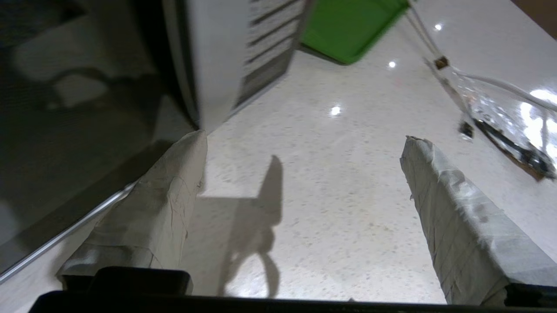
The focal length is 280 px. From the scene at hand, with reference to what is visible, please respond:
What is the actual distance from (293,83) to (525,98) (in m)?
0.384

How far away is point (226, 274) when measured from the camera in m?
0.262

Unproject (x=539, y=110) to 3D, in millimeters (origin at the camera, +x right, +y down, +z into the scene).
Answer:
(415, -75, 439)

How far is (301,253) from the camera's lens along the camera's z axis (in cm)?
28.4

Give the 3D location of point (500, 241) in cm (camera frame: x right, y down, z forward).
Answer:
(6.2, 2.3, 7.7)

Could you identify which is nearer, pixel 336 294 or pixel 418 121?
pixel 336 294

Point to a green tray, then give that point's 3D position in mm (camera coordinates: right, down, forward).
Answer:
[348,31], at (102, -185, 409)

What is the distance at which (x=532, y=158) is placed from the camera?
1.294ft

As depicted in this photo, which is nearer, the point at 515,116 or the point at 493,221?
the point at 493,221

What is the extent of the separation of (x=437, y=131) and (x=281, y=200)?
24.6 centimetres

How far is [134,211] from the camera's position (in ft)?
0.263

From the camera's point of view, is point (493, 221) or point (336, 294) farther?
point (336, 294)

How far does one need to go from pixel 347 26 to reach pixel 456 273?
1.313ft

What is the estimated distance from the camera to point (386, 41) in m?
0.421

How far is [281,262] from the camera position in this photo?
10.89 inches

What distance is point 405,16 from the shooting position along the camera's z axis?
0.447 m

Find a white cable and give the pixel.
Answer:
(504, 85)

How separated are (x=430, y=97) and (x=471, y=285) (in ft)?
1.253

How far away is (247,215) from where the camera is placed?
28.7 cm
